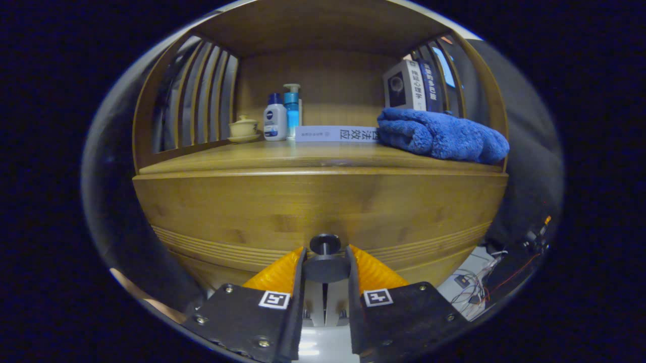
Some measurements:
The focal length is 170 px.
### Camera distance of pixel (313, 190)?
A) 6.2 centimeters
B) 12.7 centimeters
B

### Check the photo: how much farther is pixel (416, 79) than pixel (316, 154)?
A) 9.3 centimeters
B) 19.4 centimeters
A

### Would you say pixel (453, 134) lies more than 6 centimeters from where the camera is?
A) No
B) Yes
B

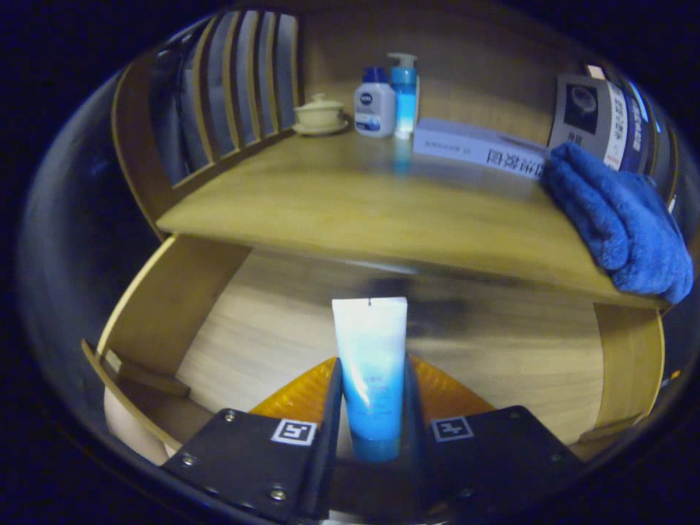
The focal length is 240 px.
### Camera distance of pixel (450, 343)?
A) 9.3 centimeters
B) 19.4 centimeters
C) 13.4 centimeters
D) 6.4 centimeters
B

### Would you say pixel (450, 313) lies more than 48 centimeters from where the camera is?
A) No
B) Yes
A

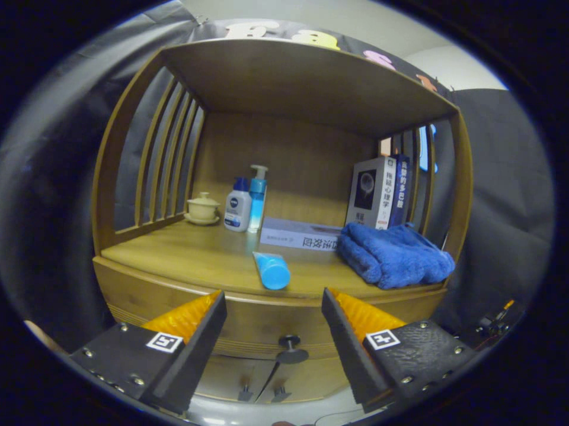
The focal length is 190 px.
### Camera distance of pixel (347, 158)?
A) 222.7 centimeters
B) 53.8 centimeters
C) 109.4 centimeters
B

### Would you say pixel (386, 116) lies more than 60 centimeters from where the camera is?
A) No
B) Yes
A

